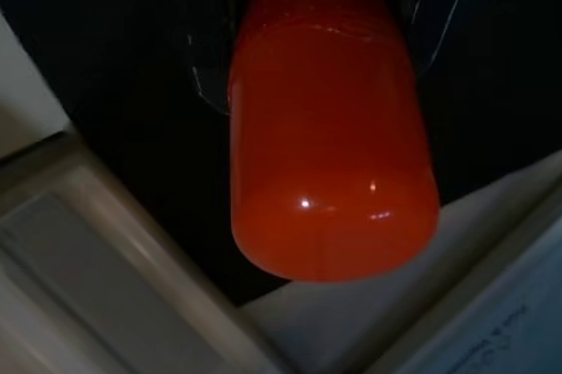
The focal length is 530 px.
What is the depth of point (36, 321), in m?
0.41
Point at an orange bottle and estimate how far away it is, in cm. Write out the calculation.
Location: (337, 199)
Opposite edges: (231, 109), (415, 97)
Span in pixels = √((415 - 231)² + (109 - 97)²) = 184 px
Actual span ≈ 2.3 cm
Distance from the camera = focal length · actual span / span in pixels = 530 · 2.3 / 184 = 6.6 cm
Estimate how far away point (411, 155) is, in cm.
6.3
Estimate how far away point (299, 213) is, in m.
0.06
